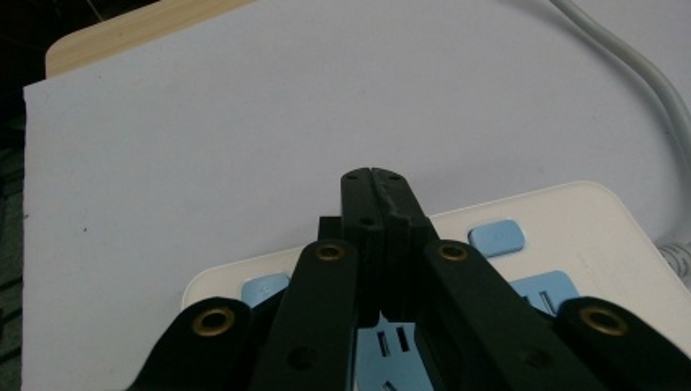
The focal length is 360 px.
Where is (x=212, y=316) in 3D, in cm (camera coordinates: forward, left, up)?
(6.0, 2.3, -2.1)

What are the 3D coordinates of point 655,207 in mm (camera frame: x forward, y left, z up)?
(155, -137, -5)

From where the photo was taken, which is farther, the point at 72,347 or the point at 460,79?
the point at 460,79

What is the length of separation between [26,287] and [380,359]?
178 mm

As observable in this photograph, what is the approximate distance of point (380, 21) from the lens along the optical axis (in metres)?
0.24

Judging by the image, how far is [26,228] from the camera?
189mm

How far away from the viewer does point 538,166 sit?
17.3 cm

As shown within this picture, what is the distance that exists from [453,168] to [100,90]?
241mm

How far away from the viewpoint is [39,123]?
233 millimetres

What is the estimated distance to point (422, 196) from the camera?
6.78 inches

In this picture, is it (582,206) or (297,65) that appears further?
(297,65)

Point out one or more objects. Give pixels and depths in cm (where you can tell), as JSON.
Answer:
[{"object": "cable", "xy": [644, 74]}, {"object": "blue button", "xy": [497, 237], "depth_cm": 12.4}, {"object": "power strip", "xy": [571, 220], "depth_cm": 12.6}]

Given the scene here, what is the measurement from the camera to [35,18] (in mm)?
1179

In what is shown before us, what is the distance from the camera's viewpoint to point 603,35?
202 millimetres

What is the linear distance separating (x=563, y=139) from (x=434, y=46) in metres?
0.10

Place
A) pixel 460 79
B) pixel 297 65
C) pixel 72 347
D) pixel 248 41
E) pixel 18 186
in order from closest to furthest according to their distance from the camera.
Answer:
pixel 72 347
pixel 460 79
pixel 297 65
pixel 248 41
pixel 18 186

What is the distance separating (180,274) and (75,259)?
59 mm

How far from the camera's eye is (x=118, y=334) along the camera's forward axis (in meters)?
0.15
